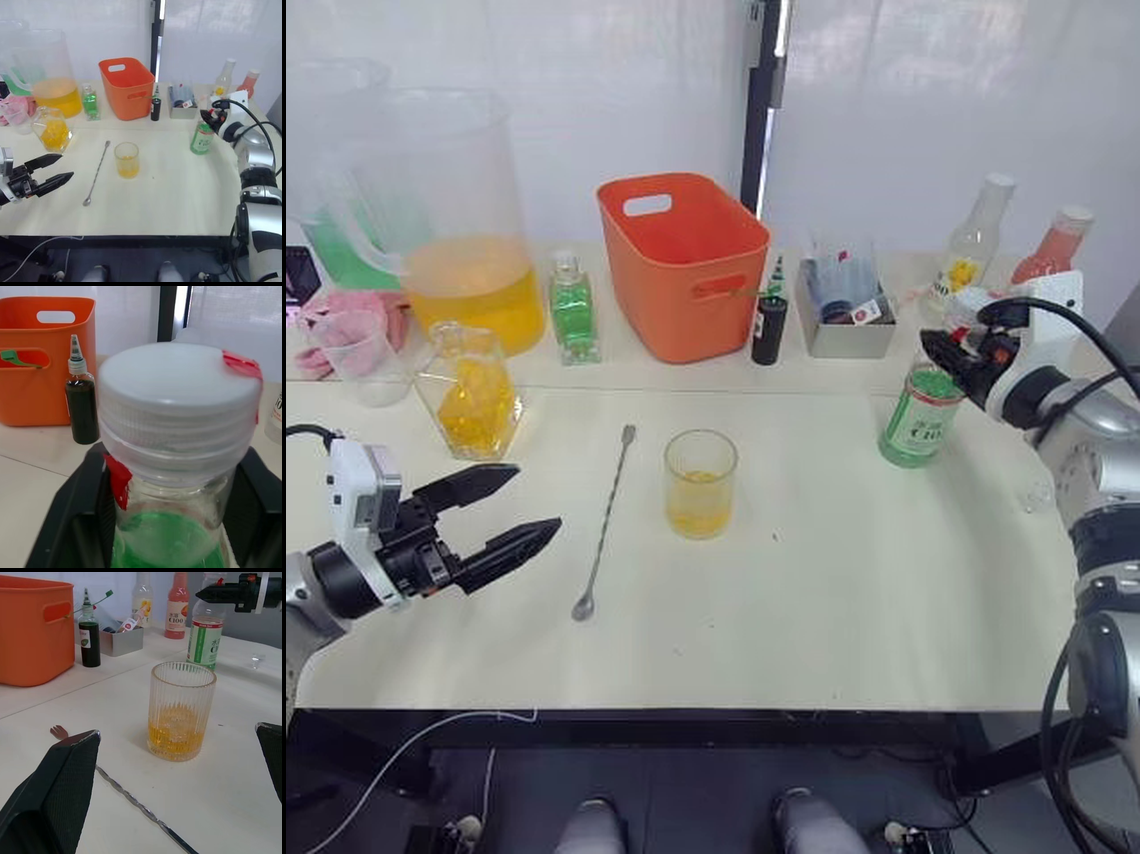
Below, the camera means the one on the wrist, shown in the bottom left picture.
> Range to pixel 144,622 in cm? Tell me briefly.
It's roughly 68.2 centimeters from the lens.
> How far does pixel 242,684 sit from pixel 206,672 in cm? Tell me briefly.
Straight line: 22.9 centimeters.
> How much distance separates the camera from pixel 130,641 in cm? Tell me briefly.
Close to 55.6 centimeters.
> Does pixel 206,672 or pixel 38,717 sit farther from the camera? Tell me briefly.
Pixel 38,717 is the more distant one.
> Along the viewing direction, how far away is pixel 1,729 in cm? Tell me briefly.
Pixel 1,729 sits about 30.2 centimeters away.
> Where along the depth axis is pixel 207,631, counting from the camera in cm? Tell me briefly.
It's 42.5 centimeters away.
